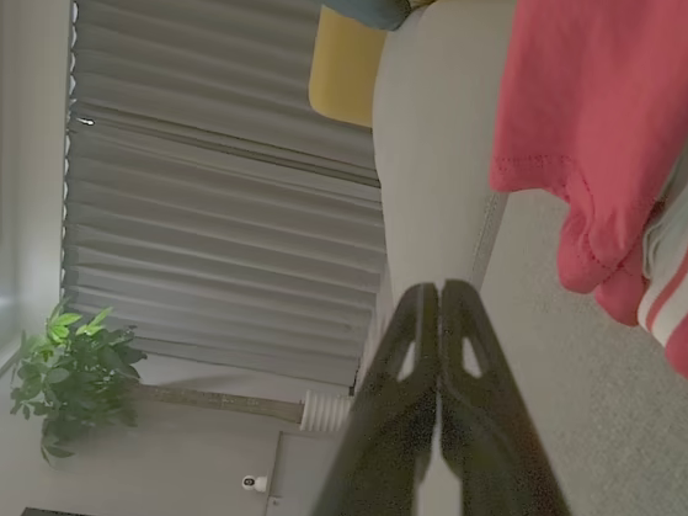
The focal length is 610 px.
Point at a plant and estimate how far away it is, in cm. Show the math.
Position in the image: (74, 374)
Opposite edges: (14, 403), (131, 348)
Apparent size = sqrt((131 - 14)^2 + (403 - 348)^2) = 129 px
Physical size: about 67.1 cm
Depth = focal length * physical size / apparent size = 610 * 67.1 / 129 = 317.3 cm
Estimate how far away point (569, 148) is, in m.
0.246
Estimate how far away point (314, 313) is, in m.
4.265
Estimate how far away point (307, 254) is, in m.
4.090
